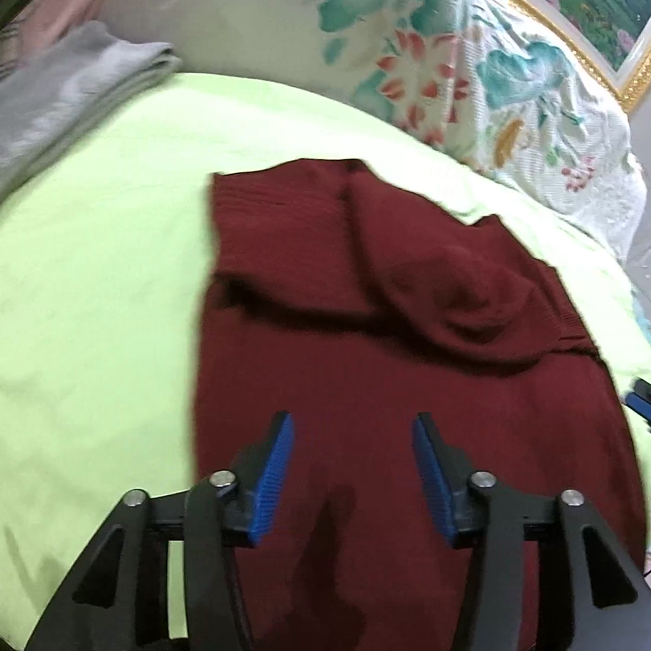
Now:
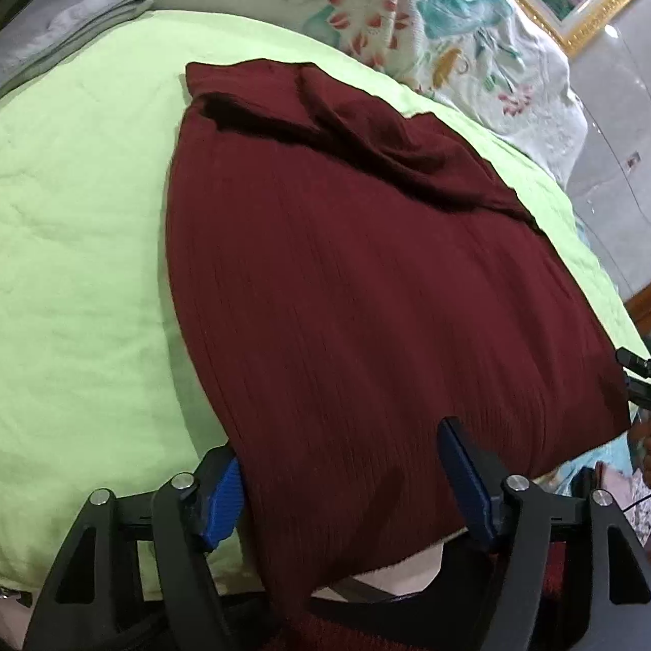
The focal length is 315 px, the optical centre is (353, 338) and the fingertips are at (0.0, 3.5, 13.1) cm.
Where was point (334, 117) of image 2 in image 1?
[390, 294]
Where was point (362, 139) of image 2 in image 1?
[422, 323]
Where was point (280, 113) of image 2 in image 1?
[322, 294]
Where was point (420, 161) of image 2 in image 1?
[489, 328]
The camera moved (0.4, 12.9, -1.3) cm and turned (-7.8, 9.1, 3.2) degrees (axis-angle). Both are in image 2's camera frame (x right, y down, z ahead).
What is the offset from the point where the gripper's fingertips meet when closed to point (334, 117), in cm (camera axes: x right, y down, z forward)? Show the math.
In image 1: (390, 294)
Lens distortion: too large to triangulate
Estimated depth: about 21.9 cm
Right of the camera: about -1.6 cm
Down from the camera: about -18.8 cm
From the fingertips = (right, down, depth) - fingertips = (-1.6, -18.8, 21.9) - (0.0, 3.5, 13.1) = (-1.6, -22.3, 8.8) cm
Between the fingers? no
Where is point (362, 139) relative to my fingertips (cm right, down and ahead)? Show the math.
In image 1: (422, 323)
Lens distortion: too large to triangulate
Estimated depth: about 23.4 cm
Right of the camera: about 0.8 cm
Down from the camera: about -17.2 cm
From the fingertips = (right, down, depth) - fingertips = (0.8, -17.2, 23.4) - (0.0, 3.5, 13.1) = (0.8, -20.7, 10.3) cm
Between the fingers? no
